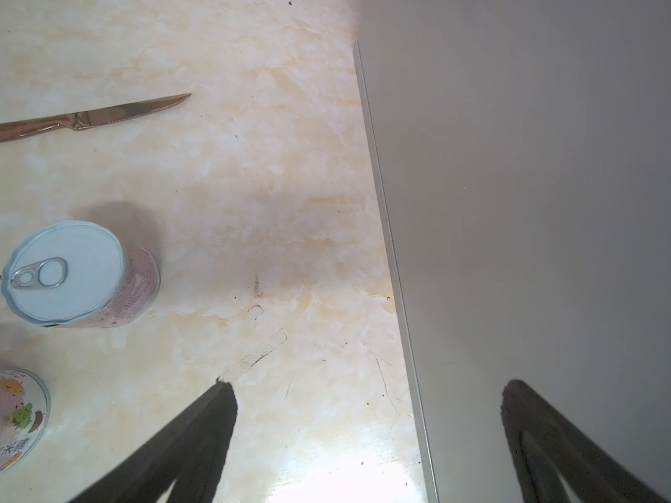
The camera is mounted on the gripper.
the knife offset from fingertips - 0.303 metres to the left / 0.058 metres up / 0.262 metres forward
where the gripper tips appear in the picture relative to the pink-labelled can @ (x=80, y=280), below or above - below
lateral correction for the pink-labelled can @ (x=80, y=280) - left
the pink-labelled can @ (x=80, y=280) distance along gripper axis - 0.117 metres
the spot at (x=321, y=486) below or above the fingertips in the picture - below
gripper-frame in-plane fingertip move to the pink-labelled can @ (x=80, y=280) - 0.212 metres to the left / 0.033 metres down
